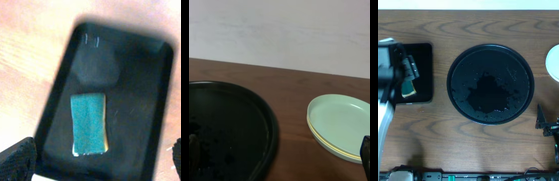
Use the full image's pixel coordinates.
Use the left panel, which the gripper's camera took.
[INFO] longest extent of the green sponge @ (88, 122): 0.10 m.
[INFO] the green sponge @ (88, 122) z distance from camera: 0.28 m.
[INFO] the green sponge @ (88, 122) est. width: 0.05 m.
